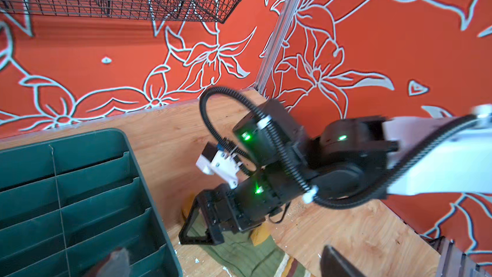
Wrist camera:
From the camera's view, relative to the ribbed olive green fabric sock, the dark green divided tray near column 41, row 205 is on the left.
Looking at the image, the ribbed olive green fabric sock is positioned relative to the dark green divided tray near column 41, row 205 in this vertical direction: down.
